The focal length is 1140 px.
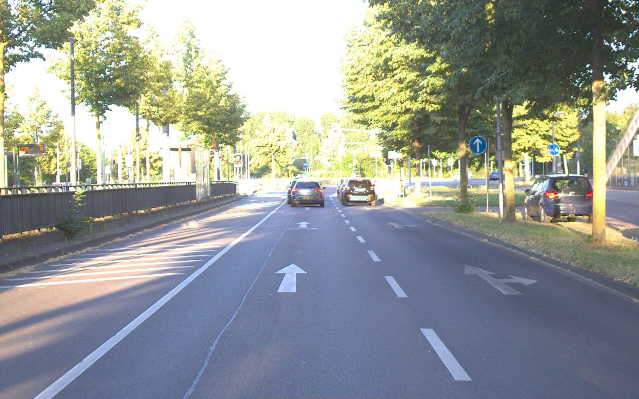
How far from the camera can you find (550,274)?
18.9 m

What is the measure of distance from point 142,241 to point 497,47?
1090 cm

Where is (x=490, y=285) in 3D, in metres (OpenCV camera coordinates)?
(2.60, 1.35, 17.13)

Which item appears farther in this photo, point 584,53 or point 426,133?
point 426,133

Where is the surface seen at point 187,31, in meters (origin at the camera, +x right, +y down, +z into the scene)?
(-5.98, -7.54, 52.68)

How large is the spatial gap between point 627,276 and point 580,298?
57.2 inches

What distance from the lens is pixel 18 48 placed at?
22.3 metres

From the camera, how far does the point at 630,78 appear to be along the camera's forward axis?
71.9 ft

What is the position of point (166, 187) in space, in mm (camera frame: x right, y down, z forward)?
(-5361, -302, 40498)

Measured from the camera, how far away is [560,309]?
46.1ft

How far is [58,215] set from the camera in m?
24.2

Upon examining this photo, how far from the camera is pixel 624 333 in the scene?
39.0 feet

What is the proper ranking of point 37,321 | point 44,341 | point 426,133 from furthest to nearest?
point 426,133, point 37,321, point 44,341

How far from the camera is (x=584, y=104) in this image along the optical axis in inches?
956

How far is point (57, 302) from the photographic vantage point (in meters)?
14.8

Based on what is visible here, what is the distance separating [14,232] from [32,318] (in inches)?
321

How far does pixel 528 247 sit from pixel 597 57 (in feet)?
13.7

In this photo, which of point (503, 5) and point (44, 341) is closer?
point (44, 341)

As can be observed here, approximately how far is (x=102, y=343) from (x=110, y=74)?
22.0 metres

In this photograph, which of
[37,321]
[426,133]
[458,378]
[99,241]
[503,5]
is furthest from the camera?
[426,133]

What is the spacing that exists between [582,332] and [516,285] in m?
5.00

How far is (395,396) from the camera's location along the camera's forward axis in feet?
27.6

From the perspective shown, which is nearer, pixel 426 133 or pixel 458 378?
pixel 458 378
